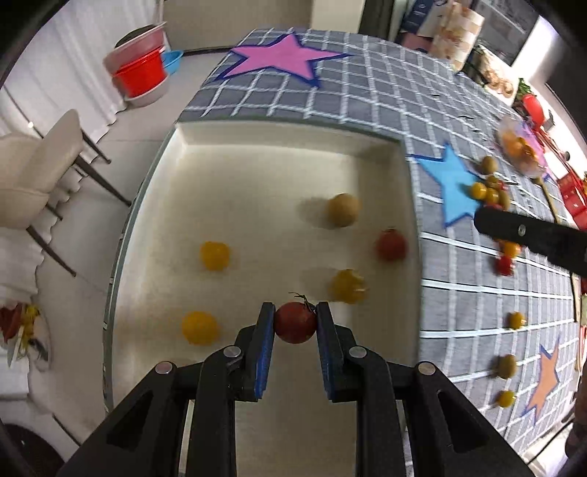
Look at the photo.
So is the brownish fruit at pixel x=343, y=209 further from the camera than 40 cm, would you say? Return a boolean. false
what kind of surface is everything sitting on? Table with a grey-and-white grid cover
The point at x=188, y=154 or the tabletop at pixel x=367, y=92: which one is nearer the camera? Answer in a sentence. I'd say the point at x=188, y=154.
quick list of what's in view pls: A pale tray, small round red, yellow and brownish fruits, star cutouts, a beige chair and black gripper fingers.
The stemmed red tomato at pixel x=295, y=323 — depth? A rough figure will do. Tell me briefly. Around 11 cm.
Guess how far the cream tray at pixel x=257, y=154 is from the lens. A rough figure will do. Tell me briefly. 20 cm.
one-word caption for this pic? Sorting
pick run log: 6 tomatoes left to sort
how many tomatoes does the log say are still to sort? The log says 6 tomatoes are left to sort.
